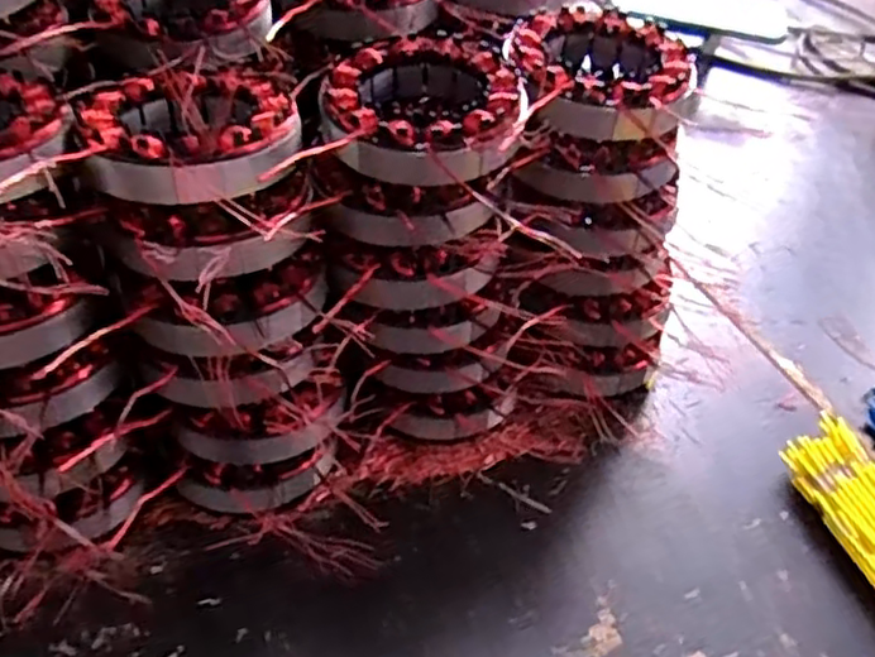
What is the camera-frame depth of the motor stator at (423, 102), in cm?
36.2
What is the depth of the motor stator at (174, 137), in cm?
34.2
